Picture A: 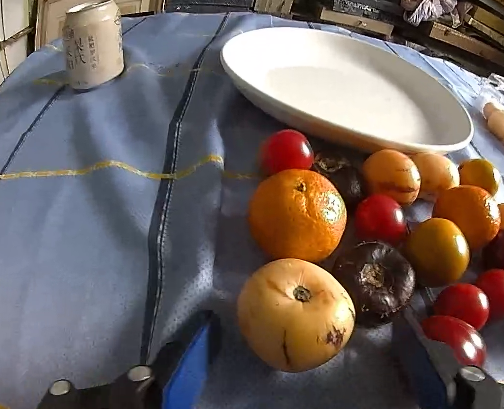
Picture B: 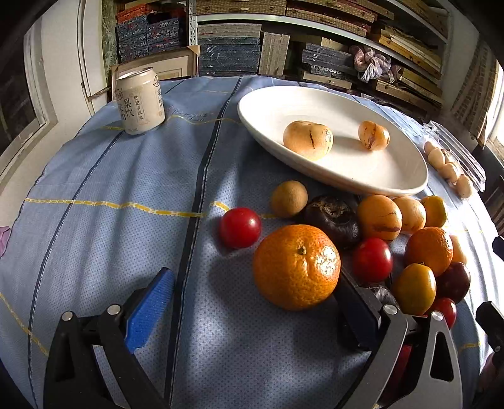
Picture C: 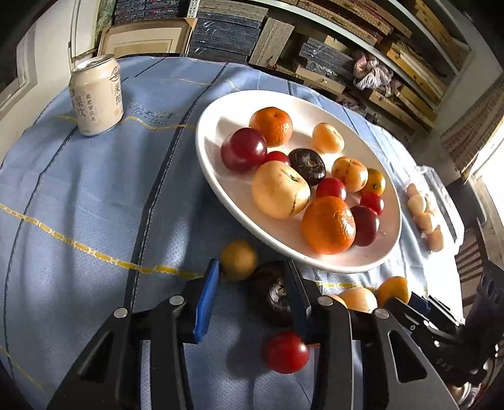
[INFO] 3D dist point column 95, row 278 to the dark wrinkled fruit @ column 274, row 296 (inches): 5.2
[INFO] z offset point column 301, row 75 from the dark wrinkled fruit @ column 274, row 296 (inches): 33.0
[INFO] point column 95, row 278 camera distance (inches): 4.0
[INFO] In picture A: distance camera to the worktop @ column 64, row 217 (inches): 6.3
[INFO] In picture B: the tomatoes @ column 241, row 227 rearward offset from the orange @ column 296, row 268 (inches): 1.2
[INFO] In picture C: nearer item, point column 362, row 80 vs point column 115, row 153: point column 115, row 153
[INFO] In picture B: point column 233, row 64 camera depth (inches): 38.5
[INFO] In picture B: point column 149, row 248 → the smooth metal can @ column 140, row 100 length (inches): 7.5
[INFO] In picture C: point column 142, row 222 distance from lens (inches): 5.3
